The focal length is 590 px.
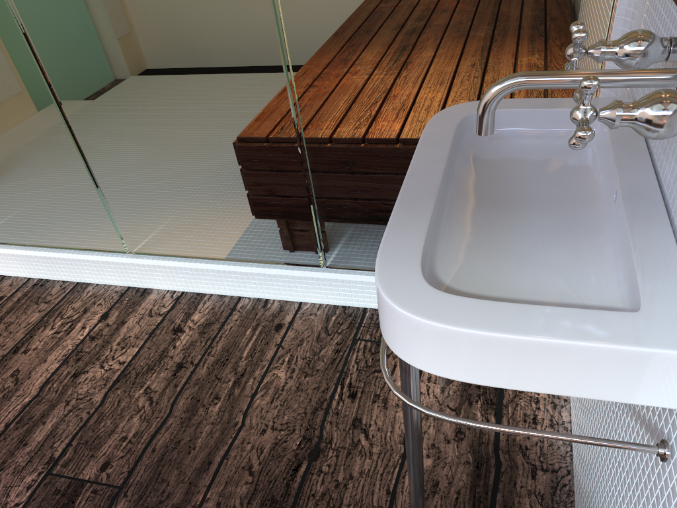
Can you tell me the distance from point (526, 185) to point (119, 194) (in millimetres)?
1301

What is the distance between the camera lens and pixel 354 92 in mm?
1376

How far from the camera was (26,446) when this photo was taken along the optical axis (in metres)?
1.54

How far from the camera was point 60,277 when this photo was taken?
212cm

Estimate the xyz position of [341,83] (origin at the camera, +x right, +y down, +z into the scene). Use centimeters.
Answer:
(1, -45, 137)

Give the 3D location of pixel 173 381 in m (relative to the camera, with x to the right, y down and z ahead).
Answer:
(-0.47, 0.30, 1.67)

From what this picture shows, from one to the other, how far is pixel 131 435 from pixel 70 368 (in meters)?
0.37

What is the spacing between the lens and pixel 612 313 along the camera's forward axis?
1.91 feet

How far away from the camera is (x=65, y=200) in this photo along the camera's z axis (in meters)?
1.87

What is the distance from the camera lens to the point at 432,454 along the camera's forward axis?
1393 mm

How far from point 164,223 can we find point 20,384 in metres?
0.63

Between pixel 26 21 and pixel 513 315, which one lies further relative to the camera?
pixel 26 21

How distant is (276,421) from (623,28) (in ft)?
3.86

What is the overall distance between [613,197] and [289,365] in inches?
42.2

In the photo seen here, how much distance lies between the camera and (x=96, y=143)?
1676mm

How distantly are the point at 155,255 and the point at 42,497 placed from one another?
820mm

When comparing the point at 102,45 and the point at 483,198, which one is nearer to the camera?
the point at 483,198

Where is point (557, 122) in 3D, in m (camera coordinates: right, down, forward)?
(0.38, -0.27, 1.01)

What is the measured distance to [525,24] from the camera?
119cm

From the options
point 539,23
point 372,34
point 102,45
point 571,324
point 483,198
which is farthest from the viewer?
point 102,45

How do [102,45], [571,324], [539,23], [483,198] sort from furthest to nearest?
[102,45] → [539,23] → [483,198] → [571,324]

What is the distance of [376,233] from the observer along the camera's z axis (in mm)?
1645

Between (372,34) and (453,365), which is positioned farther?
(372,34)
